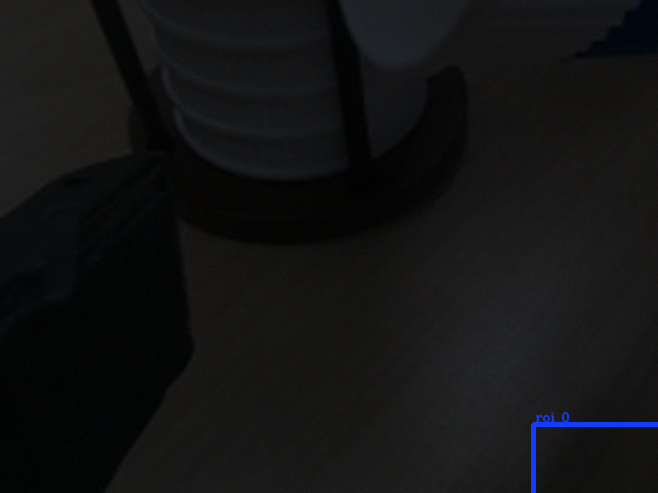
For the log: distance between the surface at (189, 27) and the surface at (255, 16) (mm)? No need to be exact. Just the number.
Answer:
20
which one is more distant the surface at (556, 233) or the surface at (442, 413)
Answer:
surface at (556, 233)
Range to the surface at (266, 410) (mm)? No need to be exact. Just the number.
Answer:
203
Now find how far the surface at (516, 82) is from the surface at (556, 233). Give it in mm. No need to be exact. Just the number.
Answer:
73
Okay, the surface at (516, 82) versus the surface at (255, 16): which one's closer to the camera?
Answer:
surface at (255, 16)
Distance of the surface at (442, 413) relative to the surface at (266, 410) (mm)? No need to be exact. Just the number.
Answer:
43
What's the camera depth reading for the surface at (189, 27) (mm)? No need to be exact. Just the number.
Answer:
209
